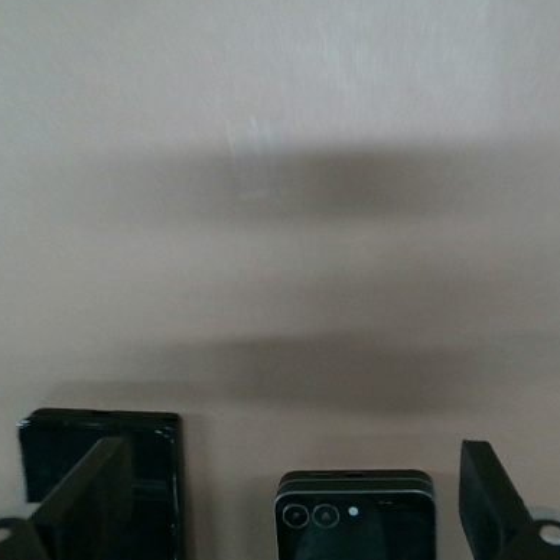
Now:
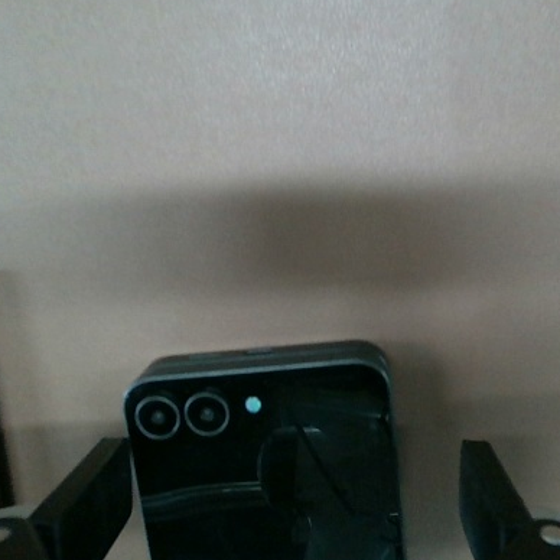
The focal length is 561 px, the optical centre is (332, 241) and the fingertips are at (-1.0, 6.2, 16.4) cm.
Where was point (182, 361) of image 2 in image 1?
[305, 475]
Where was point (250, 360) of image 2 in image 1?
[351, 481]
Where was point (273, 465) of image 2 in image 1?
[364, 550]
